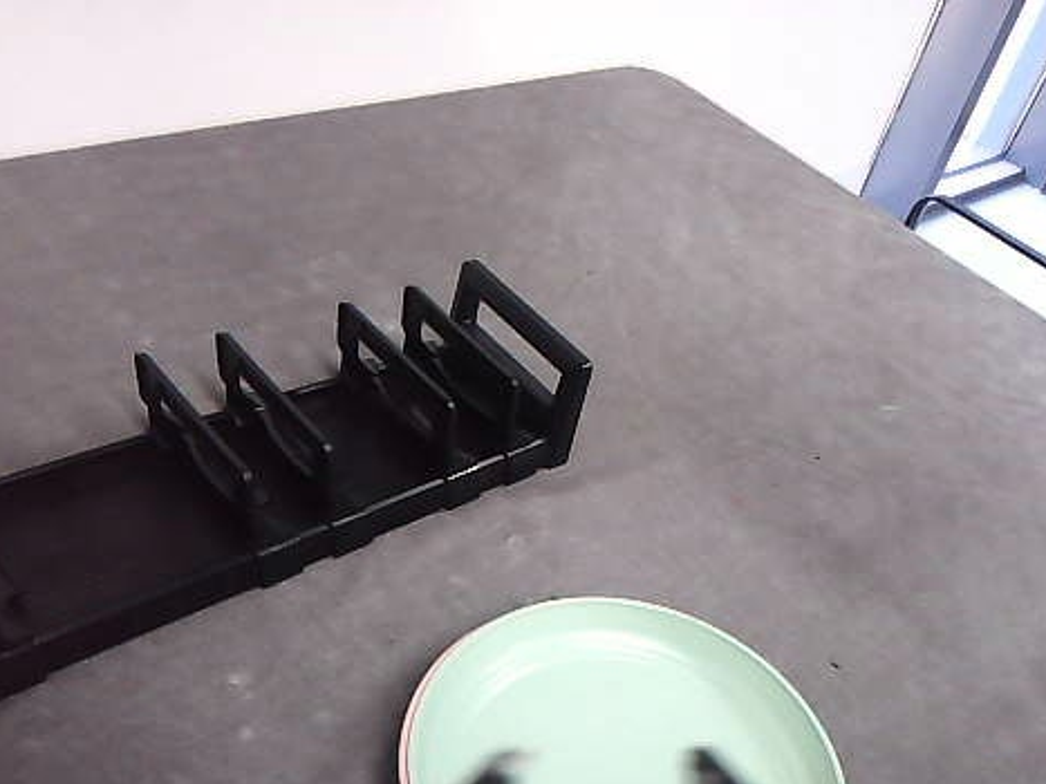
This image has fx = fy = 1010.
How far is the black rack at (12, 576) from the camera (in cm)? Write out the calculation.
Real span: about 12.8 cm
Edges: (146, 354), (243, 588)
Span in pixels = sqrt((243 - 146)^2 + (588 - 354)^2) = 253 px
Distance from the camera = focal length * real span / span in pixels = 1010 * 12.8 / 253 = 51.1 cm
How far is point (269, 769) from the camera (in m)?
0.46
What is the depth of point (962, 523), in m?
0.71
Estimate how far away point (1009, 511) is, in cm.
73.1
